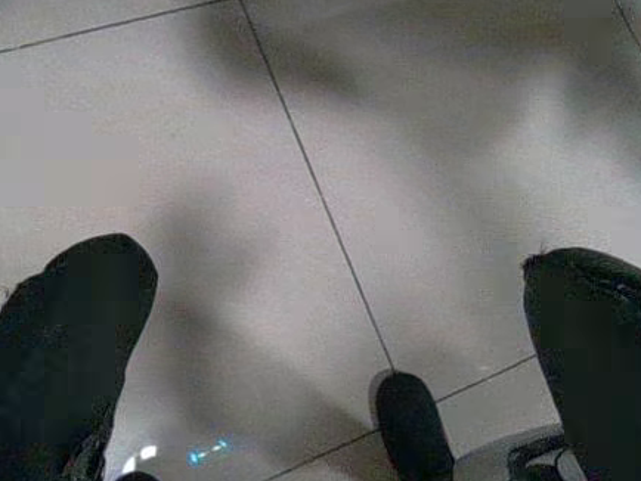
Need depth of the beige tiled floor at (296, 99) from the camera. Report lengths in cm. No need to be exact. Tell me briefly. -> The camera is 78 cm from the beige tiled floor at (296, 99).
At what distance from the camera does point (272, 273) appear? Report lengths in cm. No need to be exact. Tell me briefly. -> Roughly 71 cm from the viewpoint.
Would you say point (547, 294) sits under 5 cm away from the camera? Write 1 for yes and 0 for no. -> 0
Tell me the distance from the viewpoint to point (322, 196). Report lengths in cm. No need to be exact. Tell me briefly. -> The depth is 75 cm.
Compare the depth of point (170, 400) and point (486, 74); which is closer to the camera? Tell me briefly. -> Should be point (170, 400).
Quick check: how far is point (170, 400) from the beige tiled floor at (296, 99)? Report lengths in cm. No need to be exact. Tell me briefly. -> About 41 cm.
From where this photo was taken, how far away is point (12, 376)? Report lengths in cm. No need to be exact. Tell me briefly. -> 6 cm, roughly.
